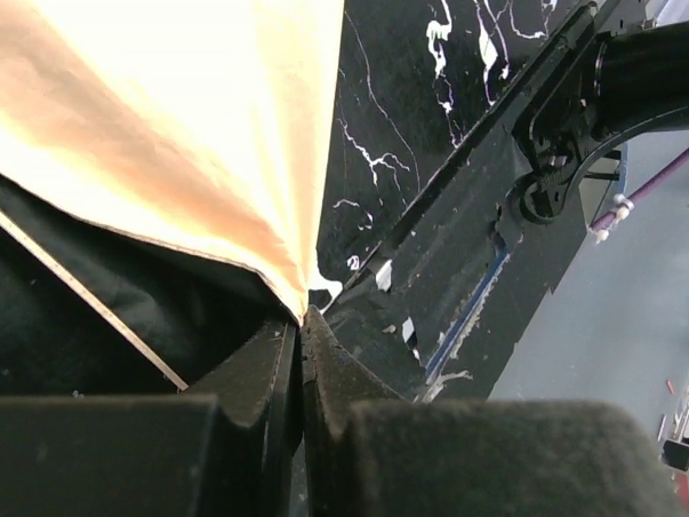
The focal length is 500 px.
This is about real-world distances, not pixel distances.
Measured point to point, point [245, 76] and point [390, 291] are 113 mm apart.
By my estimate, point [390, 291] is 216 mm from the camera.
Between point [245, 76] and point [344, 93], the greater distance from the camera belongs to point [344, 93].
The Euclidean distance from point [344, 93] to point [1, 256] measures 125 mm.
